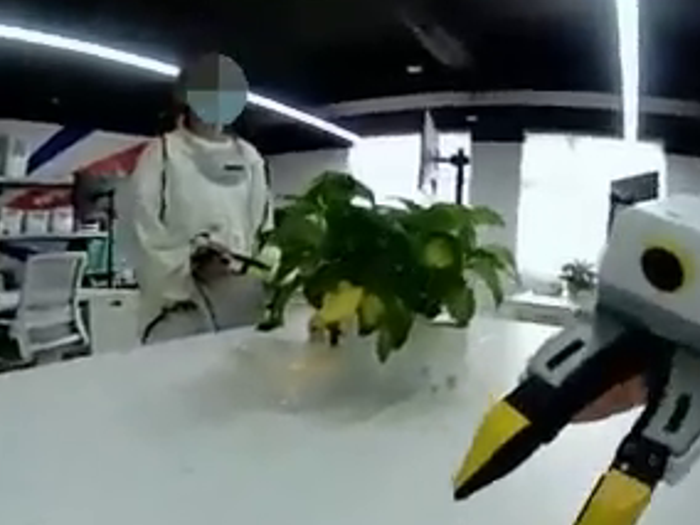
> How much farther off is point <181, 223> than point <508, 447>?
1.22 meters
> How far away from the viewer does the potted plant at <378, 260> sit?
0.70 meters
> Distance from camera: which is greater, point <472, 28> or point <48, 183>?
point <48, 183>
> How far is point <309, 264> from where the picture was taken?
0.74 meters
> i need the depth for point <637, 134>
4.87 meters
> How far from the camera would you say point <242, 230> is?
1.51 meters
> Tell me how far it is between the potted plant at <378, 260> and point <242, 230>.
0.88 meters
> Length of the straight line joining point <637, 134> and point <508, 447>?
5.72 meters
